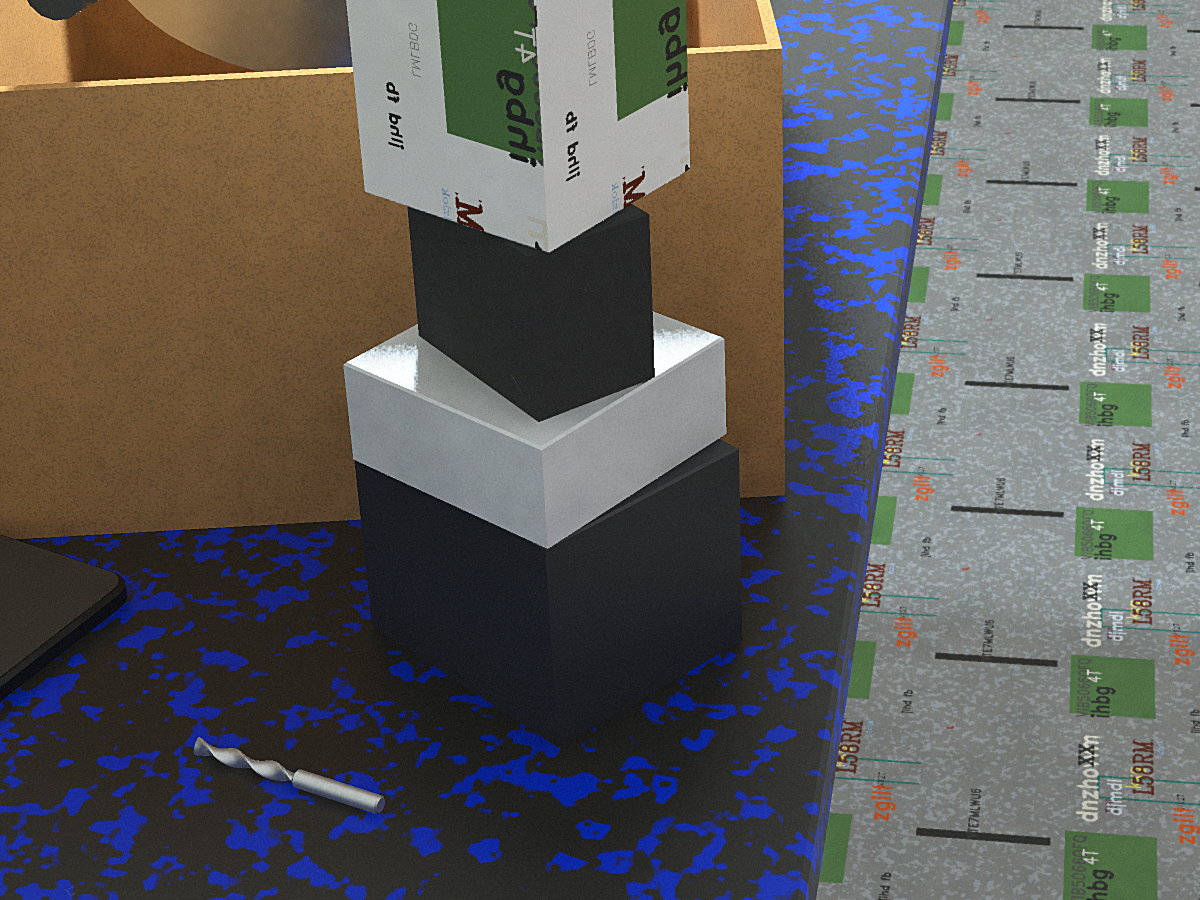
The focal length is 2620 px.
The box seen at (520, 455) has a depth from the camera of 29.9 inches.
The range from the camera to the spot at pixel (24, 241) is 34.1 inches.
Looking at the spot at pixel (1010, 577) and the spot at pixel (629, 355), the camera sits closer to the spot at pixel (629, 355).
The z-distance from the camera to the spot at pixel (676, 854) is 30.1 inches.
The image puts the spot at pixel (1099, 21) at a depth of 135.2 inches.
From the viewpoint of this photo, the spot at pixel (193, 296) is 34.7 inches away.
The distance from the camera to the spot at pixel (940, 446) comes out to 100.0 inches.
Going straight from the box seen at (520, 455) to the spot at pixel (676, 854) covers 4.9 inches.
